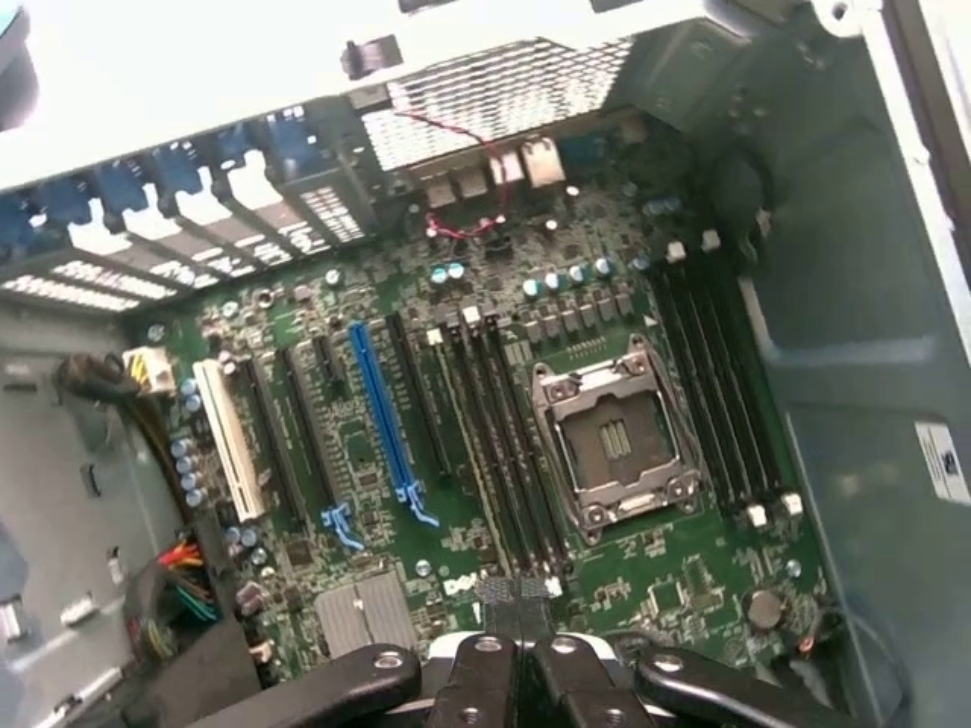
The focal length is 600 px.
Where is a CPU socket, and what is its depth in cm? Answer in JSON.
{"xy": [618, 433], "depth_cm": 32.8}
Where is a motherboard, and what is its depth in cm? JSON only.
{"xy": [422, 413], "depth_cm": 31.7}
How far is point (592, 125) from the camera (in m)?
0.31
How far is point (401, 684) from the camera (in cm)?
9.5
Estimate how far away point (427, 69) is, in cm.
18.1
